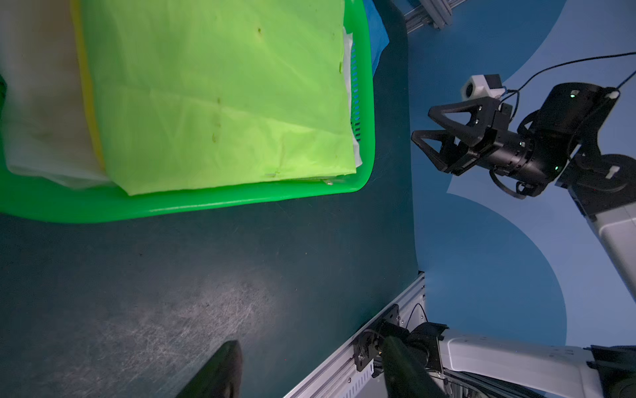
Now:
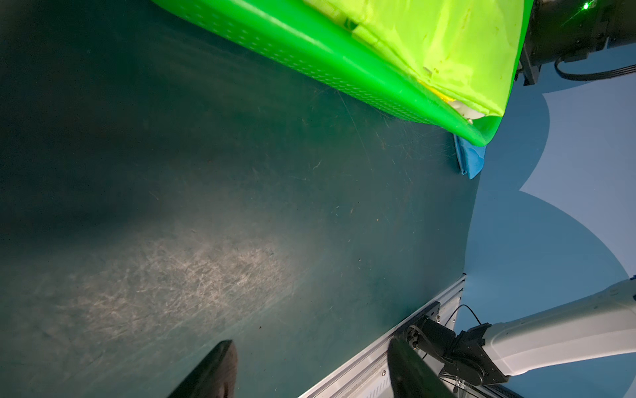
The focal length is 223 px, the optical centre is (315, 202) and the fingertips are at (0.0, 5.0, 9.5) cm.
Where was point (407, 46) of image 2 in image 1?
[242, 175]
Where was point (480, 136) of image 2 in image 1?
[348, 187]
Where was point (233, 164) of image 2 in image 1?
[161, 251]
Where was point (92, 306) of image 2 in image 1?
[64, 377]
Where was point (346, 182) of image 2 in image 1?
[267, 234]
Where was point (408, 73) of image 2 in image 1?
[254, 182]
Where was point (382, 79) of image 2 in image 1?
[236, 199]
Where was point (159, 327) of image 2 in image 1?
[119, 382]
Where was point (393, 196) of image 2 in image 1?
[318, 231]
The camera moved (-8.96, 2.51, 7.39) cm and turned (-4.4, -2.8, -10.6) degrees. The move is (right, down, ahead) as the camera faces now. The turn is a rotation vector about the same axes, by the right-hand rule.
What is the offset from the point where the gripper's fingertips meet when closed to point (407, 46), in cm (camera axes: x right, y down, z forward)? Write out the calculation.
Match in image 1: (242, 175)
Lens distortion: small
With the camera's turn undone = (242, 175) rotated by (4.4, 2.8, 10.6) degrees = (261, 146)
Parallax in x = 261 - 407 = -146 px
Pixels from centre = 261 - 315 = -54 px
Depth = (focal length * move right - pixels from centre * move ahead) / parallax = (223 * (-8.96) - (-54) * 7.39) / (-146) = (-1998.08 - (-399.06)) / (-146) = -1599.02 / (-146) = 11.0 cm
Right of the camera: about 4.6 cm
Down from the camera: about -7.2 cm
Offset = (right, down, depth) - fingertips = (4.6, -7.2, 11.0) - (0.0, 5.0, 9.5) = (4.6, -12.2, 1.5) cm
Between the fingers? no
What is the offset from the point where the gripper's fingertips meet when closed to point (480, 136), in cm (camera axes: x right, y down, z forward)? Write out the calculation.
Match in image 1: (348, 187)
Lens distortion: small
With the camera's turn undone = (348, 187) rotated by (4.4, 2.8, 10.6) degrees = (363, 177)
Parallax in x = 363 - 480 = -117 px
Pixels from centre = 363 - 315 = 48 px
Depth = (focal length * move right - pixels from centre * move ahead) / parallax = (223 * (-8.96) - 48 * 7.39) / (-117) = (-1998.08 - 354.72) / (-117) = -2352.8 / (-117) = 20.1 cm
Right of the camera: about 15.0 cm
Down from the camera: about -5.7 cm
Offset = (right, down, depth) - fingertips = (15.0, -5.7, 20.1) - (0.0, 5.0, 9.5) = (15.0, -10.7, 10.6) cm
Between the fingers? no
